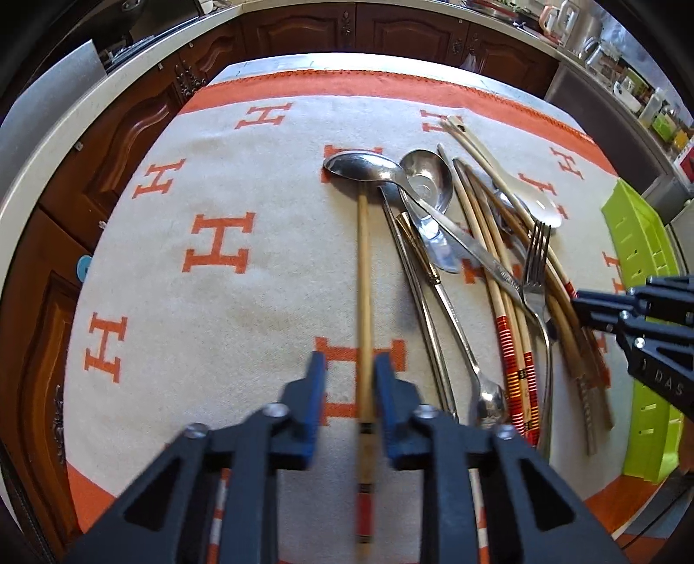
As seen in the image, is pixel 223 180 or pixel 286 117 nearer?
pixel 223 180

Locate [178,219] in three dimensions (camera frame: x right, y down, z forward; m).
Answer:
(-0.121, -0.054, 0.161)

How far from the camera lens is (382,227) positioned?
15.9 cm

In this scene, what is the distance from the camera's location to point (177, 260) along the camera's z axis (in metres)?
0.149

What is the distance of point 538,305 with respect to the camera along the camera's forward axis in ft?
0.444

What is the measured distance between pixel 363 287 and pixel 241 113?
0.225 m

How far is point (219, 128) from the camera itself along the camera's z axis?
203 millimetres

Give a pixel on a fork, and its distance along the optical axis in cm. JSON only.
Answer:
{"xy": [536, 260], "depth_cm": 13.8}

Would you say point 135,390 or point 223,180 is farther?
point 223,180

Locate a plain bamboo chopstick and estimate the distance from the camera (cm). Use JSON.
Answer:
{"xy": [363, 282], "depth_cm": 14.4}

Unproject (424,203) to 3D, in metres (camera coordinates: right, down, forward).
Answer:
(0.050, -0.058, 0.157)

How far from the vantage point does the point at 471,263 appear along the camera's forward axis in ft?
0.495

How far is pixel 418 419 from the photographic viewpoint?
0.242 feet

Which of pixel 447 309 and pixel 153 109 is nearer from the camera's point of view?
pixel 447 309

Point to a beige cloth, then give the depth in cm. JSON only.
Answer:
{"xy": [217, 304], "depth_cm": 13.8}

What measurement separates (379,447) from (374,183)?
161 mm

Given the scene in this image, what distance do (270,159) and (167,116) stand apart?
394mm

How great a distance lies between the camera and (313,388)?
0.310 feet

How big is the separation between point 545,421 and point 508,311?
2.88 inches

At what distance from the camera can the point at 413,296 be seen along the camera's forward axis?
0.141 meters
